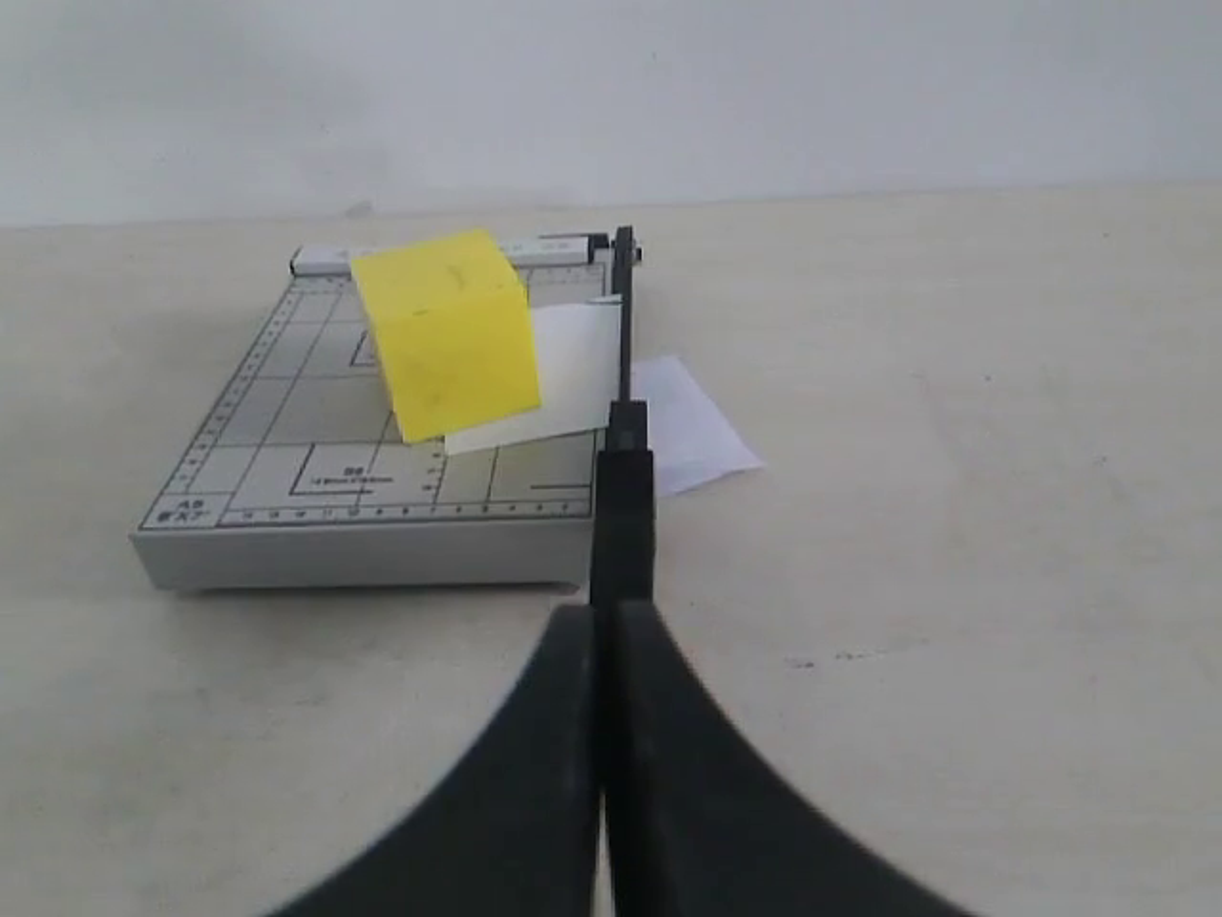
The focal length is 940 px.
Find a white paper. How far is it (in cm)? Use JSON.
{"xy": [575, 335], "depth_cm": 45.0}
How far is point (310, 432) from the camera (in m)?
0.400
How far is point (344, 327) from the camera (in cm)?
47.1
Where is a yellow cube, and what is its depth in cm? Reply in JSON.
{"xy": [447, 306], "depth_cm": 36.2}
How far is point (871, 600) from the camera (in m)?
0.355
